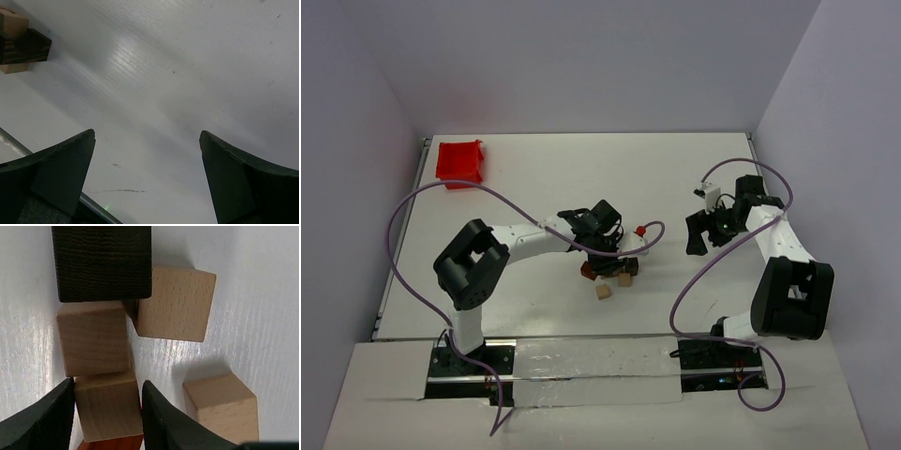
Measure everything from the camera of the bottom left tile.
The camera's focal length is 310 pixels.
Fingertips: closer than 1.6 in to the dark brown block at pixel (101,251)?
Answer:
Nope.
